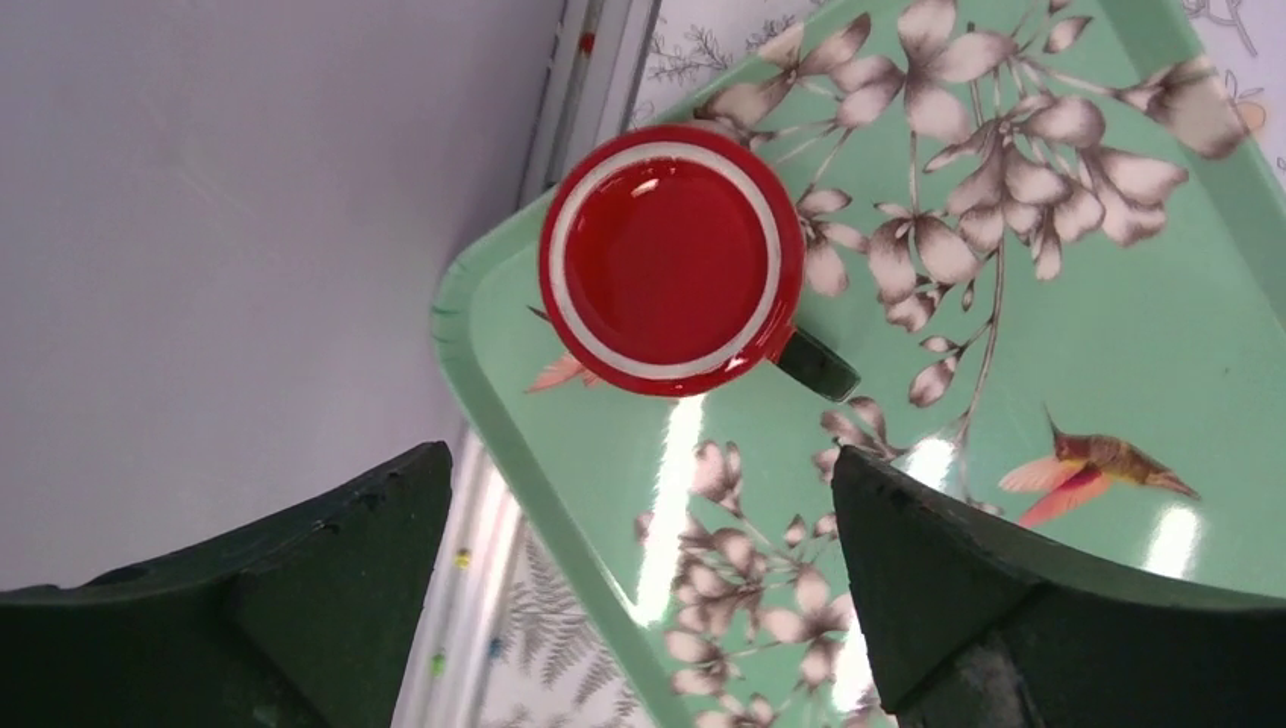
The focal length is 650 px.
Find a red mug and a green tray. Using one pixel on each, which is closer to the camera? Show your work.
Red mug: at (672, 235), depth ≈ 19.1 cm
Green tray: at (1100, 325), depth ≈ 25.1 cm
Comparison: 19.1 < 25.1
Closer to the camera: red mug
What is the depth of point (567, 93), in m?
0.282
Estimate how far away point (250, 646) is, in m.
0.074
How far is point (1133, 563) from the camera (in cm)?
26.1
